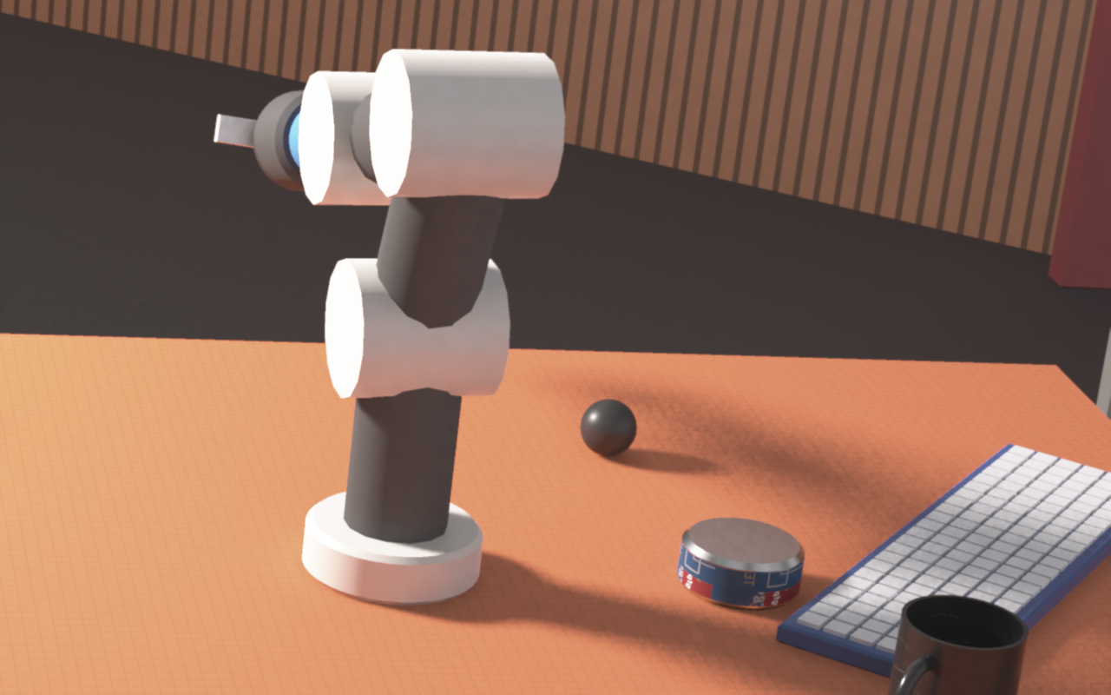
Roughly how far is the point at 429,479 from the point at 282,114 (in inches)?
14.11

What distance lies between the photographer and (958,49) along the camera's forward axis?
18.575 feet

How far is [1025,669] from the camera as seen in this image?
215.8cm

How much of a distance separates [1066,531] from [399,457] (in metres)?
0.527

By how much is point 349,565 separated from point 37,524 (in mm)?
224

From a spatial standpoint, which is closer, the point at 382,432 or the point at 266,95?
the point at 382,432

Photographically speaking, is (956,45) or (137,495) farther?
(956,45)

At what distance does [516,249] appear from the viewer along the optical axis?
5381mm

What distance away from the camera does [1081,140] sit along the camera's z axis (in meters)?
5.457

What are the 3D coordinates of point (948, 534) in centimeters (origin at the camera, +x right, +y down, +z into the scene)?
(28.1, 13.4, 231.7)

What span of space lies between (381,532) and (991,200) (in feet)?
12.135

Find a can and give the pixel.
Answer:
[740, 564]

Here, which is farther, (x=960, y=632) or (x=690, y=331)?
(x=690, y=331)

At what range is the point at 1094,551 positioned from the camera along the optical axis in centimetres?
232.8

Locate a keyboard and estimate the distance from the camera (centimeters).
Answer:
(968, 548), 229.7 centimeters

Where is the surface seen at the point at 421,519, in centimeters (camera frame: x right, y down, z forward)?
(-8.9, 11.4, 214.4)

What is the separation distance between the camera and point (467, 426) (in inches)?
96.46

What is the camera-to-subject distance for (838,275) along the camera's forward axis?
5.451 metres

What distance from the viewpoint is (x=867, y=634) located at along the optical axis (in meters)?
2.139
